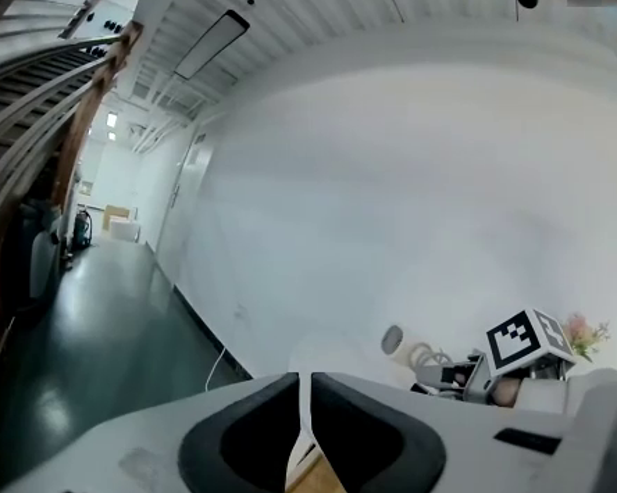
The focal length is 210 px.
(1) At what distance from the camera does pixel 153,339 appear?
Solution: 3.7 ft
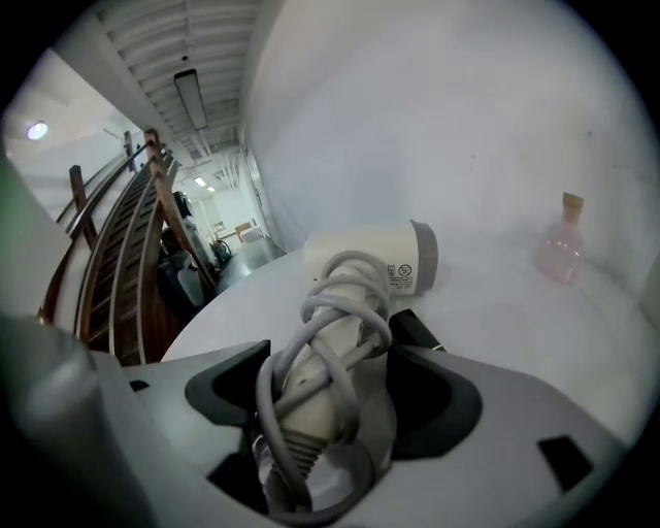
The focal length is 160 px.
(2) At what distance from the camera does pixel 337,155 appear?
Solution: 1.8 ft
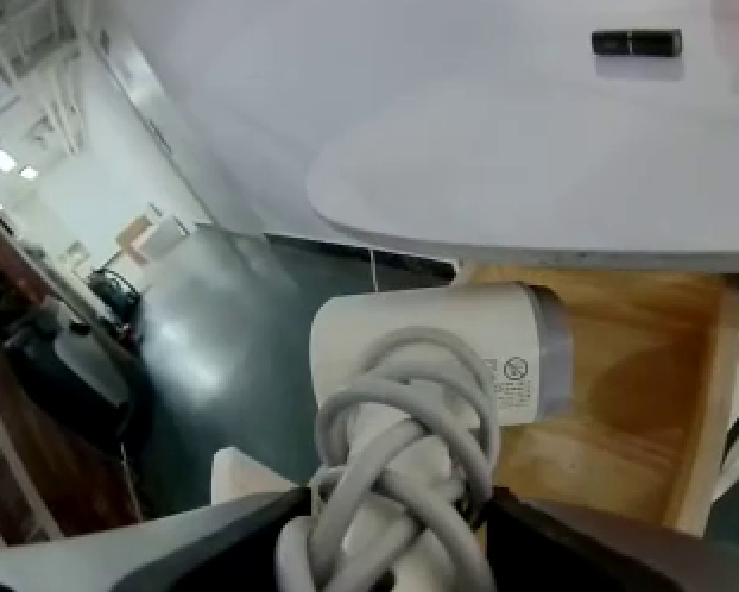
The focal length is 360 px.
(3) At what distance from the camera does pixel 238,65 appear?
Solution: 3.9 ft
